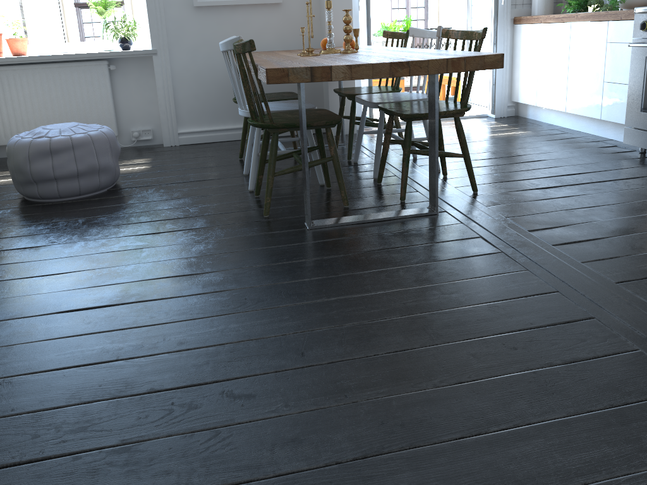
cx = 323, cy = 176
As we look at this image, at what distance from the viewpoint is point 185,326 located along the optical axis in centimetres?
169

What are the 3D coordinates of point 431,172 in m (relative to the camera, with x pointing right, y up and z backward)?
(0.50, 0.02, -2.57)

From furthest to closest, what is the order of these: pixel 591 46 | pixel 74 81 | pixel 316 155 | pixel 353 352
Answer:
pixel 74 81 > pixel 591 46 > pixel 316 155 > pixel 353 352

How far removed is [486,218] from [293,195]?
1.03 meters

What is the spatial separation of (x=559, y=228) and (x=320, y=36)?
2808mm

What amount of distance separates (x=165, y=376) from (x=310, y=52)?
6.90ft

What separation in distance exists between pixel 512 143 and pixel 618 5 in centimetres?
117

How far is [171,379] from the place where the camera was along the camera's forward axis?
143cm

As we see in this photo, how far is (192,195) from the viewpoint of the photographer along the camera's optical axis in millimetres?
3076

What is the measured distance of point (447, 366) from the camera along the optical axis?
4.69ft

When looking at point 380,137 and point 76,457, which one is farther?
point 380,137

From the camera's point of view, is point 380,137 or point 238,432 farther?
point 380,137

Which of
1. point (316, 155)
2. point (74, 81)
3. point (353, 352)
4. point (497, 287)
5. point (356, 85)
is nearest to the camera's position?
point (353, 352)

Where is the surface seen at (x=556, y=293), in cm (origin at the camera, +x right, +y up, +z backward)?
(74, -38, -177)

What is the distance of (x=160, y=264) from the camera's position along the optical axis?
7.10ft

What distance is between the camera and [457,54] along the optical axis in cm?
248

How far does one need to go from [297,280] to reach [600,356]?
0.97 metres

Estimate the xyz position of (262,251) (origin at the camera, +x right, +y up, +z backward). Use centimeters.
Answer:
(-25, -30, -225)

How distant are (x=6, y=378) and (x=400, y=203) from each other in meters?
1.83

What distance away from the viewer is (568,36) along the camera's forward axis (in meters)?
4.19

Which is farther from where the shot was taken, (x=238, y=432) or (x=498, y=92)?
(x=498, y=92)

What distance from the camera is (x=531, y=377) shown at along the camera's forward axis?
1.36m

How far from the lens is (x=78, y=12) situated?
15.1ft
